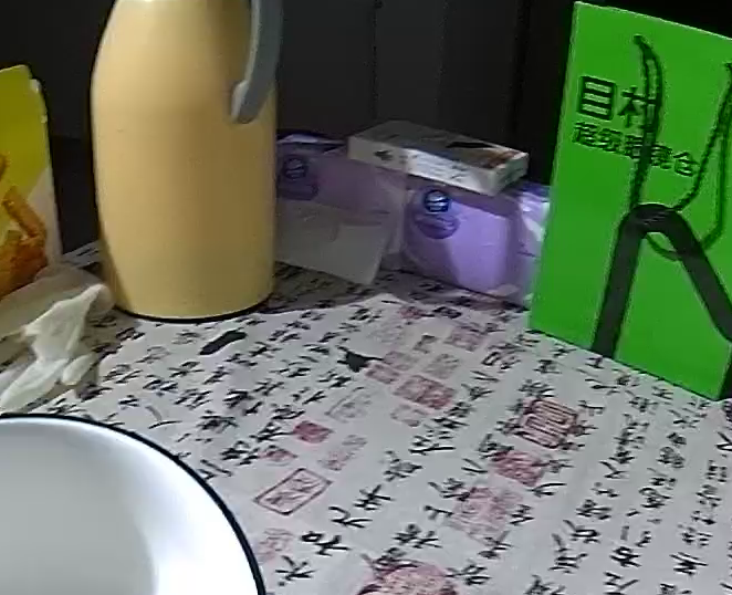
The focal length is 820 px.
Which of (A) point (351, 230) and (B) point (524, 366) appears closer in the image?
(B) point (524, 366)

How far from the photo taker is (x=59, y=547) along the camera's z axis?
0.16m

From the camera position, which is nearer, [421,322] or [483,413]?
[483,413]

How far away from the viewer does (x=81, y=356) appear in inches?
22.12

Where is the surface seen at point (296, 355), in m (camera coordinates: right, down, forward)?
(-0.051, 0.043, 0.611)

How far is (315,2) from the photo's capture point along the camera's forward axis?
3.00 m

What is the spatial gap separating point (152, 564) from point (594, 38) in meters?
0.56

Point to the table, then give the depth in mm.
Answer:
(609,526), 468 mm

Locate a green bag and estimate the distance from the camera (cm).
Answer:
[665, 196], 61.0 cm

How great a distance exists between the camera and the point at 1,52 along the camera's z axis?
3.07 m

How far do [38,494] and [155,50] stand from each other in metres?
0.48

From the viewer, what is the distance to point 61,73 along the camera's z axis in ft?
10.74

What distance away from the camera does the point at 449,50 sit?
2985mm

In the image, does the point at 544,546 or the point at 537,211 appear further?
the point at 537,211

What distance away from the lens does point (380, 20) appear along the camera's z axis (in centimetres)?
294.6

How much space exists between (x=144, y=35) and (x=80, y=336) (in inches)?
9.07

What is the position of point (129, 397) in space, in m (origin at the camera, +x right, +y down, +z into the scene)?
(-0.160, 0.066, 0.540)

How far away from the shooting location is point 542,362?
628 millimetres

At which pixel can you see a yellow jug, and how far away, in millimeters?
(185, 138), 592 millimeters

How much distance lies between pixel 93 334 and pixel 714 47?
1.722 feet
